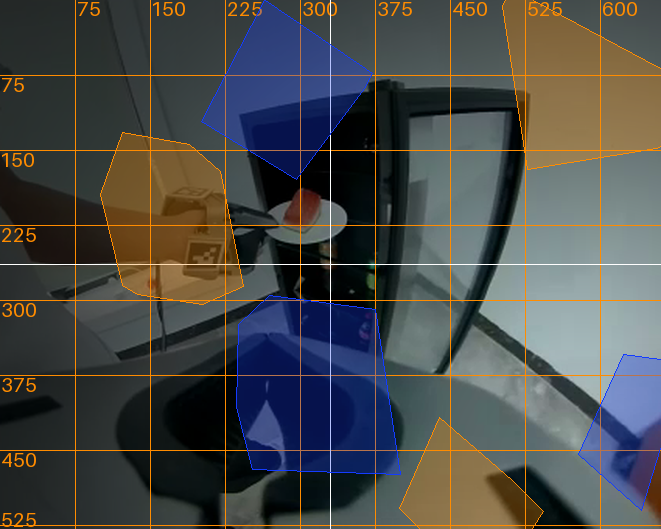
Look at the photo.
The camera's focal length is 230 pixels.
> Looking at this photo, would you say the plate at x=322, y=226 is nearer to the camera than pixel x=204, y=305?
Yes
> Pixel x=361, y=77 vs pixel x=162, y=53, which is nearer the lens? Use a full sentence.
Between pixel x=361, y=77 and pixel x=162, y=53, the one closer to the camera is pixel x=162, y=53.
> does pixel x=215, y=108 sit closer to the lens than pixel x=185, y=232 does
No
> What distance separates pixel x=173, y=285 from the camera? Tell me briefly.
The camera's distance to pixel x=173, y=285 comes out to 1013 millimetres.
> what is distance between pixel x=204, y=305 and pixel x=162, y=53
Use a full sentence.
The real-world distance between pixel x=204, y=305 and pixel x=162, y=53 is approximately 1222 millimetres.
